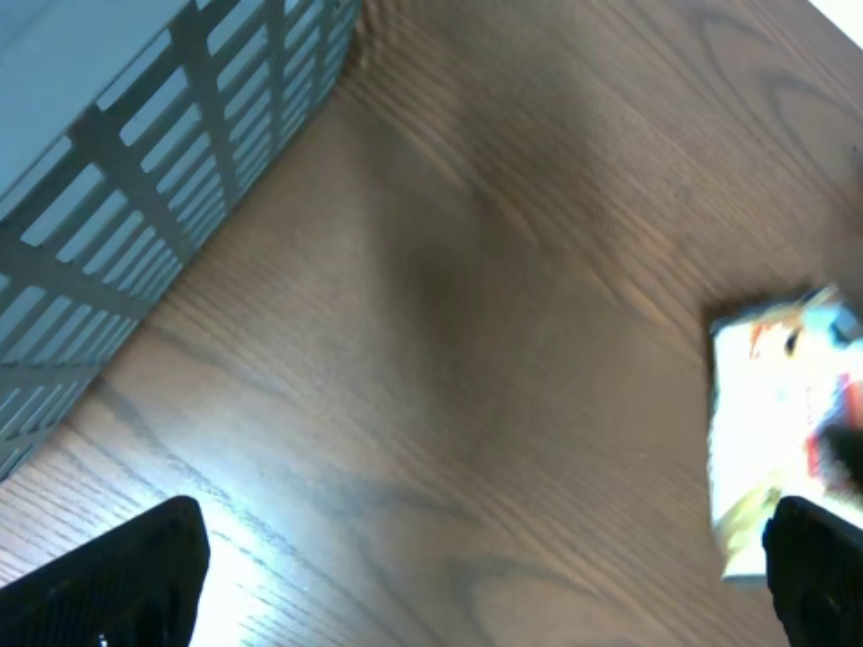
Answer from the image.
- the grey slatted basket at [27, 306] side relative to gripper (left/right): left
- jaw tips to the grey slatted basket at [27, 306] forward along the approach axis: 10 centimetres
